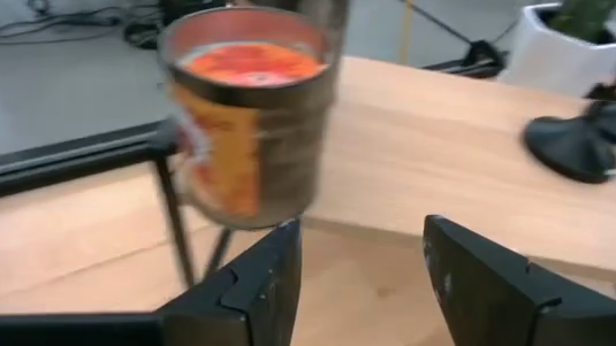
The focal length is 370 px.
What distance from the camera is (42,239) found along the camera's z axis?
0.348 meters

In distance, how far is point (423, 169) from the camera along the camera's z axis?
24.8 centimetres

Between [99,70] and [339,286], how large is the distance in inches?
83.21

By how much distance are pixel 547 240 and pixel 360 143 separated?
0.130 metres

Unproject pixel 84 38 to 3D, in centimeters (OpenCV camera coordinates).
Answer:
(-131.8, -79.7, 222.9)

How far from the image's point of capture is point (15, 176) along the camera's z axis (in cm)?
37.6

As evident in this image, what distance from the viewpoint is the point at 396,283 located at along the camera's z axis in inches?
13.74

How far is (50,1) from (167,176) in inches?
117.43

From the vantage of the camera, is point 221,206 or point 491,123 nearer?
point 221,206

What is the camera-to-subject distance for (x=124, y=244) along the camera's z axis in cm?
35.2

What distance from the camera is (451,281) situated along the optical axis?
8.6cm

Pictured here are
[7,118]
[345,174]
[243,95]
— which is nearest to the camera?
[243,95]

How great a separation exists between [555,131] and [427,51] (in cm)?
247.7

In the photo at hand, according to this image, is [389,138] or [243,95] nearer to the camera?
[243,95]

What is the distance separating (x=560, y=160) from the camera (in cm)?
25.4

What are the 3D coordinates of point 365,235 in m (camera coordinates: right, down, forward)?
(0.033, 0.035, 0.212)

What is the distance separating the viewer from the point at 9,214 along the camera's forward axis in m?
0.362

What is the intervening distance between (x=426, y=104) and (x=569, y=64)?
318 mm

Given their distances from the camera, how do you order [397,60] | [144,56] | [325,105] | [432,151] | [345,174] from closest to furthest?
[325,105], [345,174], [432,151], [144,56], [397,60]

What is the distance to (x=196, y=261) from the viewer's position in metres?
0.344

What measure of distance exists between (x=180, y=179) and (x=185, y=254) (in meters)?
0.069

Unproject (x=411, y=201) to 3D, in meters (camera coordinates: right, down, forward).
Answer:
(0.064, 0.018, 0.226)

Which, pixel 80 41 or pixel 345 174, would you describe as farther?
pixel 80 41
